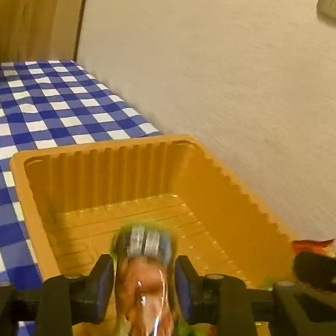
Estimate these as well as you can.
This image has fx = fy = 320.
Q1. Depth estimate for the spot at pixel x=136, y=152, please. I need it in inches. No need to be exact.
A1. Roughly 13 inches.

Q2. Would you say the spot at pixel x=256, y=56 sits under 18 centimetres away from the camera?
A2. no

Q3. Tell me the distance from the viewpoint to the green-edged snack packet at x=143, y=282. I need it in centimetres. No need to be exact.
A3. That's 13 centimetres.

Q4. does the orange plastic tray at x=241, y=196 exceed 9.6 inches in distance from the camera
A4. yes

